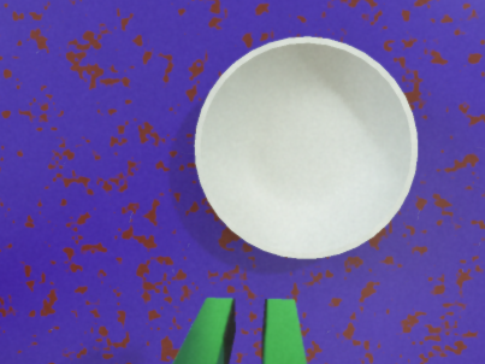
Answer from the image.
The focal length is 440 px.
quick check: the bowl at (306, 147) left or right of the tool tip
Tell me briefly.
From what I can see, right.
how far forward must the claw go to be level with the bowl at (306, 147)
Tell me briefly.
10.3 centimetres in the pointing direction.
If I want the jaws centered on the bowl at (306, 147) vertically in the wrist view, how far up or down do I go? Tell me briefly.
Just 4.7 centimetres up.
